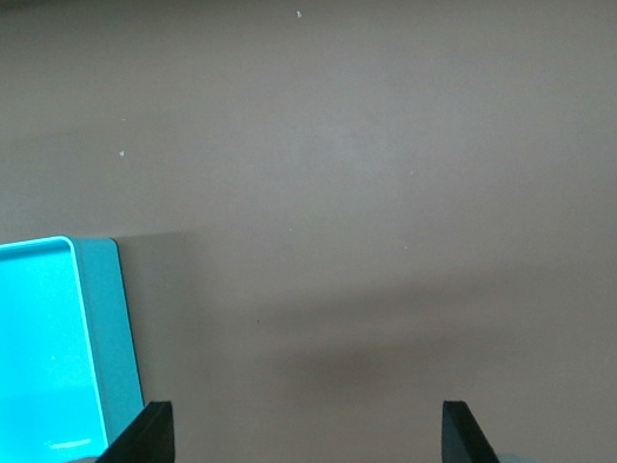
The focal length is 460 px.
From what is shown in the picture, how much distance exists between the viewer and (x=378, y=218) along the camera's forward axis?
568 millimetres

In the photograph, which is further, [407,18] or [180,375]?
[180,375]

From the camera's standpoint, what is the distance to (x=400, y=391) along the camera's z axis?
57.9cm

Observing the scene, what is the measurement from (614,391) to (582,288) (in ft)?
0.459

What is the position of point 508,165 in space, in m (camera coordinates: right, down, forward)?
(0.245, -0.081, 0.544)

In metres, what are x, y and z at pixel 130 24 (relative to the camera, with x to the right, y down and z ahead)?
(-0.224, -0.261, 0.590)

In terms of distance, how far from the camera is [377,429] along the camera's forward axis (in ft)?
1.923

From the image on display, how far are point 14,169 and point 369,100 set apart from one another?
0.471m

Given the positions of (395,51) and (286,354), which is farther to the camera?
(286,354)

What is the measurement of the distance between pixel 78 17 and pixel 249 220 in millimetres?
337

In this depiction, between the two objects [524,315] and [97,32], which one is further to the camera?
[97,32]

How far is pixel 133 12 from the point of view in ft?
1.929

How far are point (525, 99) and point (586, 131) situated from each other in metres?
0.084

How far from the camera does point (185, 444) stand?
24.42 inches

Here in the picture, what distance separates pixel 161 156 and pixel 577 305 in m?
0.557

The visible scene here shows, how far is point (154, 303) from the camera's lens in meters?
0.611

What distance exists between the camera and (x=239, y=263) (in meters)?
0.593

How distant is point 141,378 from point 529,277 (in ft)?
1.711

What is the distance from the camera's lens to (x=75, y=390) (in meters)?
0.629

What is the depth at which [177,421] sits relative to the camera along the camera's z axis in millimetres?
619

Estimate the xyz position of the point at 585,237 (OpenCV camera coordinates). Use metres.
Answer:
(0.341, 0.007, 0.538)
